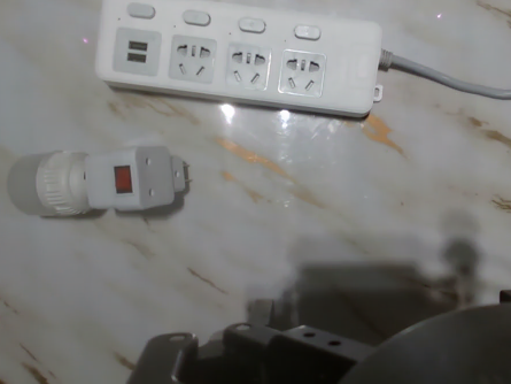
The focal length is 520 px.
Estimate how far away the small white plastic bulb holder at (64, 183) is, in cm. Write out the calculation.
True span: about 12.9 cm
Opposite edges: (7, 186), (185, 177)
Span in pixels = sqrt((185 - 7)^2 + (186 - 177)^2) = 178 px
Depth = focal length * true span / span in pixels = 520 * 12.9 / 178 = 37.7 cm
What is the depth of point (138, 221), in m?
0.429
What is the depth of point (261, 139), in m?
0.426
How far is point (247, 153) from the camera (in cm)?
42.7
